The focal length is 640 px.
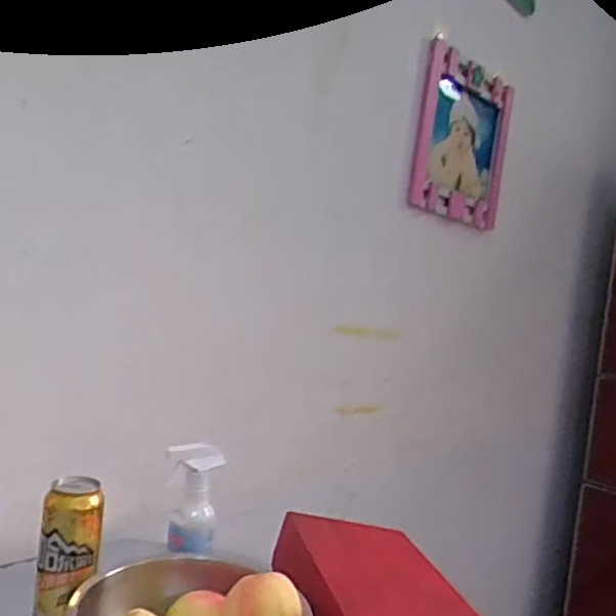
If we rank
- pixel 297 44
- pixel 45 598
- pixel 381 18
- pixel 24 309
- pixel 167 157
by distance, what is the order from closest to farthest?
pixel 45 598, pixel 24 309, pixel 167 157, pixel 297 44, pixel 381 18

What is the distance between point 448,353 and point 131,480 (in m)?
1.044

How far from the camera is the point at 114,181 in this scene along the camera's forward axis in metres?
0.948

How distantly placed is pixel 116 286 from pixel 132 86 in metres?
0.298

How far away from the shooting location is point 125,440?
1.024 meters

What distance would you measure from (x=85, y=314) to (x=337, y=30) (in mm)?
669

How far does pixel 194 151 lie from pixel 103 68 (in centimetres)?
19.9

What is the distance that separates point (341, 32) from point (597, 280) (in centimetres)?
114.5

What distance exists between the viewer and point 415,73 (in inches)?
52.24

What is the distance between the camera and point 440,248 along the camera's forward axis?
1490 millimetres

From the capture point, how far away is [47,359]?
0.941 meters

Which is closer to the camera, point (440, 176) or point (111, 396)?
point (111, 396)

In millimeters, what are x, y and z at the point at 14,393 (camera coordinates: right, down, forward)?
(-418, 122, 915)

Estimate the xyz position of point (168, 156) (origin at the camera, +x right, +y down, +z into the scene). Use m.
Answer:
(-0.219, -0.238, 1.006)

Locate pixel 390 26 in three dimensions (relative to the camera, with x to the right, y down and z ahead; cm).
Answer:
(16.5, -56.6, 128.8)

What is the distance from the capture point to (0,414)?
0.902 metres

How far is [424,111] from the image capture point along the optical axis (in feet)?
4.469

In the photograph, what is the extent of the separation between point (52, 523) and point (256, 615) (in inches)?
9.72

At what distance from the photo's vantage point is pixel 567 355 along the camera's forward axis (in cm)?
194.4

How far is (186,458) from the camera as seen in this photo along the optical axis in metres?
0.838

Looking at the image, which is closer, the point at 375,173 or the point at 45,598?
the point at 45,598

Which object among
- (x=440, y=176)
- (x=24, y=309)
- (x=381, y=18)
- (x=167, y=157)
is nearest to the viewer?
(x=24, y=309)

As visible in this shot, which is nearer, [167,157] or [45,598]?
[45,598]
